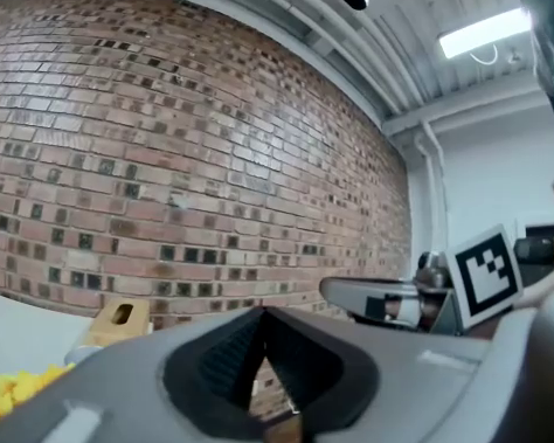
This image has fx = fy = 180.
I'm trying to figure out how much farther back the spot at (392, 113) is than the spot at (115, 219). Any idea? Reply in plain English. by 132.1 cm
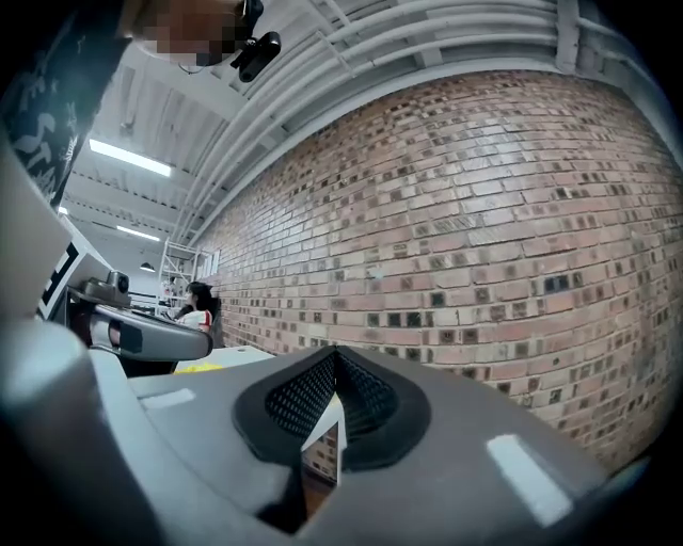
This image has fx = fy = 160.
I'm trying to figure out how much farther back the spot at (270, 224) is than the spot at (197, 332). Any idea? Reply in plain English. by 94.7 cm
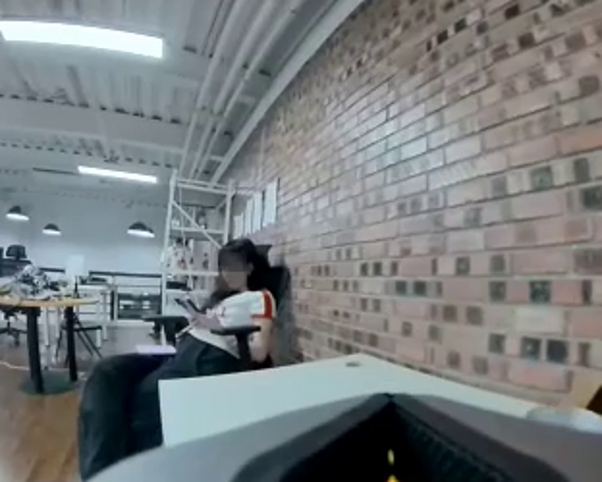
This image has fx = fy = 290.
I'm trying to figure out how much farther back the spot at (143, 434) is than the spot at (516, 278). Any idea? Reply in plain English. by 46.7 cm
